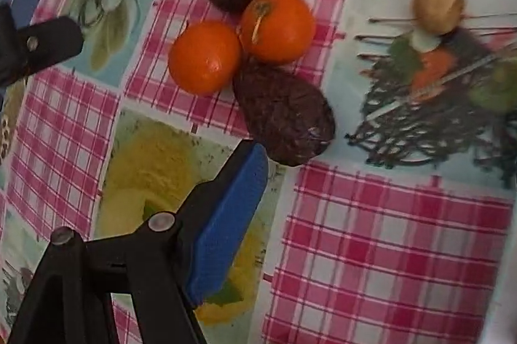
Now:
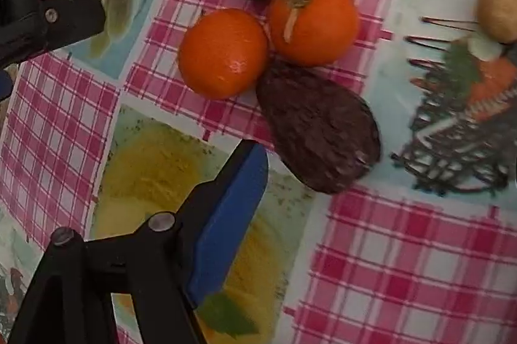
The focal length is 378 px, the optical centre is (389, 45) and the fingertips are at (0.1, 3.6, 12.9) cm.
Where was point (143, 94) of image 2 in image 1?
[140, 98]
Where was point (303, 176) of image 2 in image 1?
[269, 151]
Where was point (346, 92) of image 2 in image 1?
[306, 84]
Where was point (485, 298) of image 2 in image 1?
[435, 260]
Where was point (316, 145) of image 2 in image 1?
[277, 123]
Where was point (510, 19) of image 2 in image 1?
[440, 13]
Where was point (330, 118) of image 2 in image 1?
[289, 101]
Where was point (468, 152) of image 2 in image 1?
[412, 130]
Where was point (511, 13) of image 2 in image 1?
[441, 8]
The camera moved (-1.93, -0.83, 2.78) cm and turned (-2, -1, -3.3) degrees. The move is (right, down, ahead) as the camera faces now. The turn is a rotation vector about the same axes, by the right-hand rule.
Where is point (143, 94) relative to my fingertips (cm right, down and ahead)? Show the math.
Same point in image 1: (140, 98)
Lens distortion: large, but it has little effect on this depth
Without the rotation = (140, 98) rotated by (2, 1, 3.3) degrees = (148, 70)
Shift in y = 70 - 94 = -24 px
Pixels from centre = 70 - 45 = 25 px
Depth = (focal length · move down - pixels from centre · move ahead) / shift = (378 · (-0.83) - 25 · 2.78) / (-24) = (-313.74 - 69.5) / (-24) = -383.24 / (-24) = 16.0 cm
Right of the camera ≈ -12.4 cm
Down from the camera ≈ 2.5 cm
From the fingertips = (right, down, depth) - fingertips = (-12.4, 2.5, 16.0) - (0.1, 3.6, 12.9) = (-12.5, -1.1, 3.1) cm
Is that point where the fingertips would close? no
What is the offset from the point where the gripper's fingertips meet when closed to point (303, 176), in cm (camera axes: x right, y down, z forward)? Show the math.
Same point in image 1: (269, 151)
Lens distortion: small
Without the rotation = (269, 151) rotated by (2, 1, 3.3) degrees = (272, 130)
Shift in y = 130 - 176 = -46 px
Pixels from centre = 130 - 45 = 85 px
Depth = (focal length · move down - pixels from centre · move ahead) / shift = (378 · (-0.83) - 85 · 2.78) / (-46) = (-313.74 - 236.3) / (-46) = -550.04 / (-46) = 12.0 cm
Right of the camera ≈ -2.9 cm
Down from the camera ≈ 4.4 cm
From the fingertips = (right, down, depth) - fingertips = (-2.9, 4.4, 12.0) - (0.1, 3.6, 12.9) = (-3.0, 0.8, -0.9) cm
Is that point where the fingertips would close? maybe
